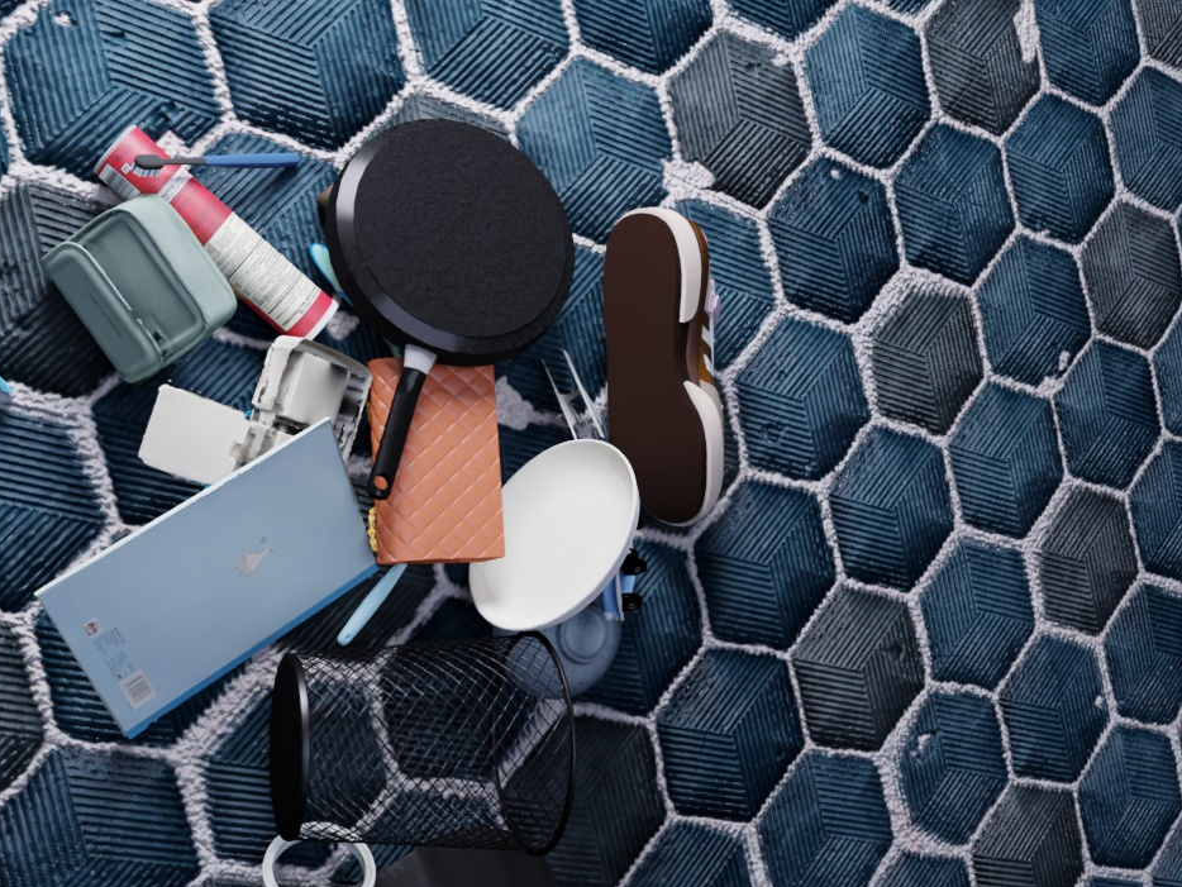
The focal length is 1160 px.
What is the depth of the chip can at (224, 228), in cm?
94.7
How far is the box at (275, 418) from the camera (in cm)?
92.2
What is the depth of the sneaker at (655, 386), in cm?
109.9
